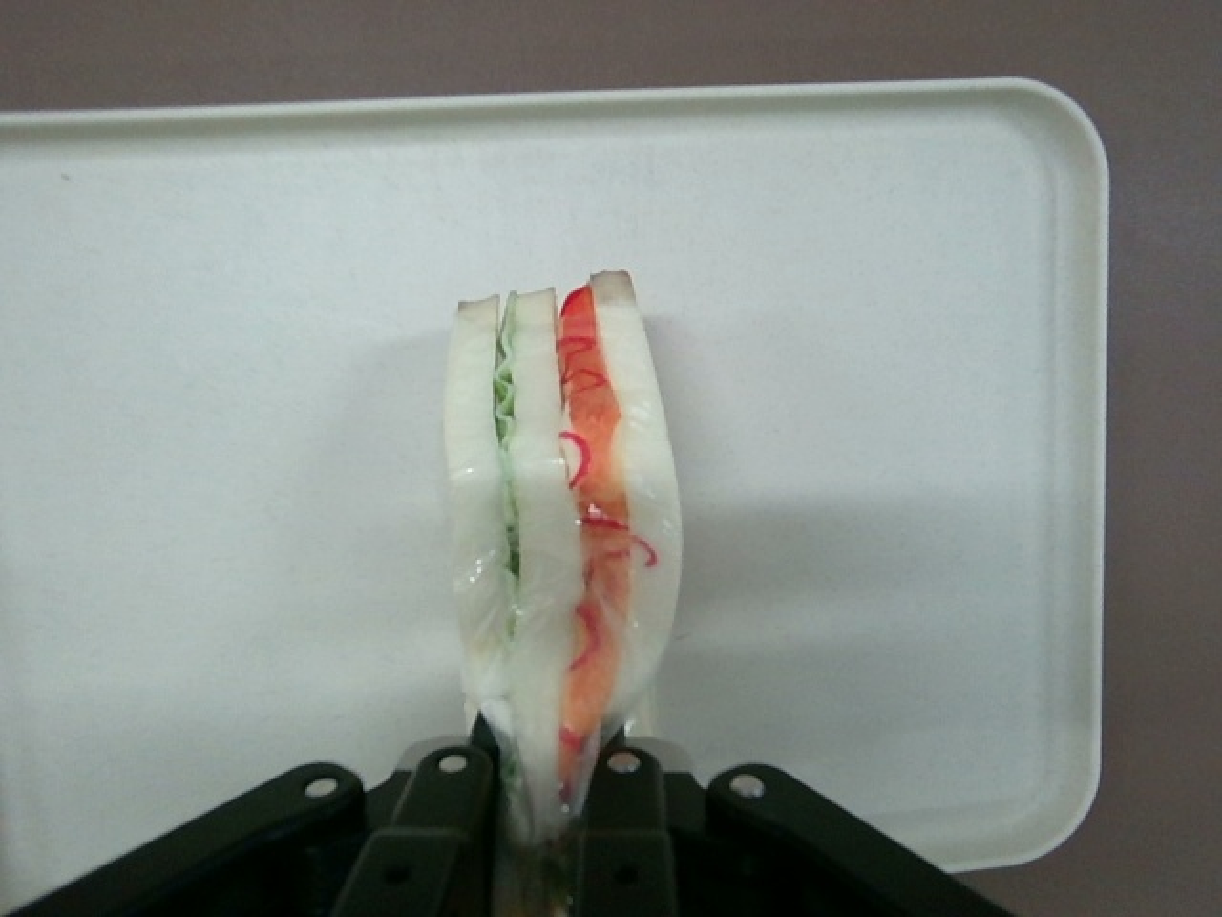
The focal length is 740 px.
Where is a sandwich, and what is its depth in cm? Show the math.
Position in the image: (562, 547)
Edges: (454, 572), (680, 558)
Apparent size = √((680 − 454)² + (572 − 558)²) = 226 px
Actual size ≈ 4.7 cm
Distance = focal length × actual size / apparent size = 740 × 4.7 / 226 = 15.4 cm
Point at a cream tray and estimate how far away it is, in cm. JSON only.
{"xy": [230, 383], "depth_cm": 23.1}
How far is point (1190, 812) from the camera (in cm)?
27.6
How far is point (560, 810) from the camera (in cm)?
13.1
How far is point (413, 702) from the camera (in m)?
0.247
